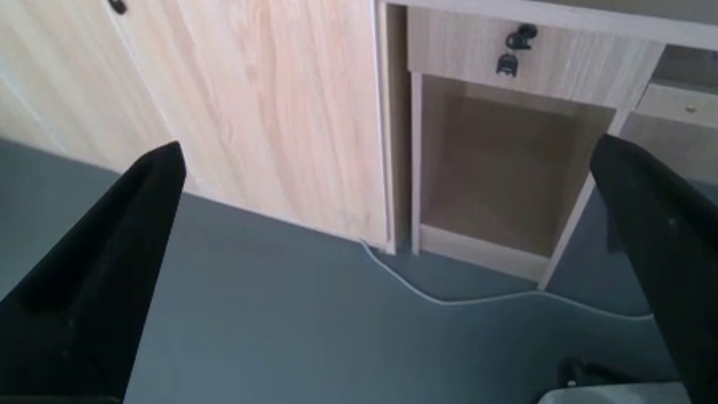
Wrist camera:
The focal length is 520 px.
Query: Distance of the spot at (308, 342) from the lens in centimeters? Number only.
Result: 102.2
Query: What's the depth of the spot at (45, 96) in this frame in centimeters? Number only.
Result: 101.0
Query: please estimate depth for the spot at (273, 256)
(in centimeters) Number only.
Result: 112.8
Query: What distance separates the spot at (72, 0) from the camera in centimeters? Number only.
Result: 75.4
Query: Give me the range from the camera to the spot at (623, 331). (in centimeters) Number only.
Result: 99.7
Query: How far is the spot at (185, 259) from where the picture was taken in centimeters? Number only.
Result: 113.9
